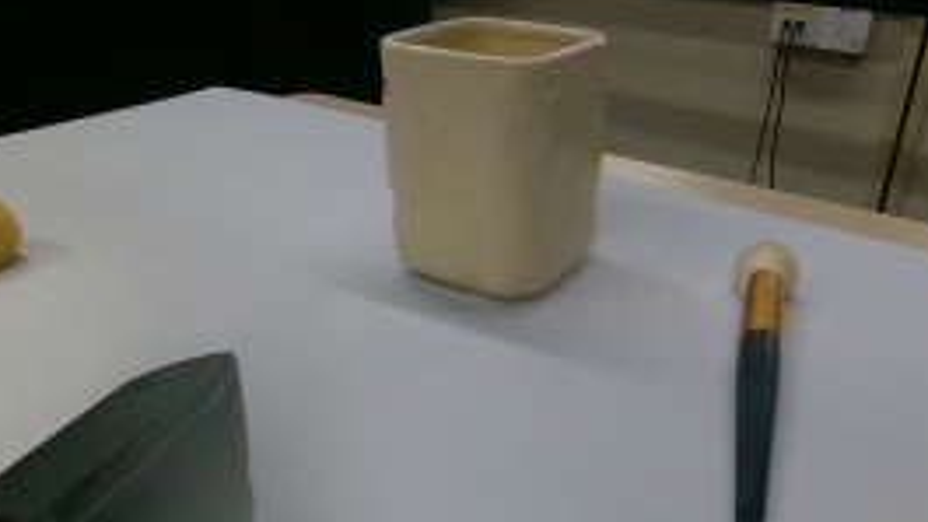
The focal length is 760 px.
Ignore everything else; how wide is the cup near 492,103? Round it. Say it as you would aloud. nine centimetres
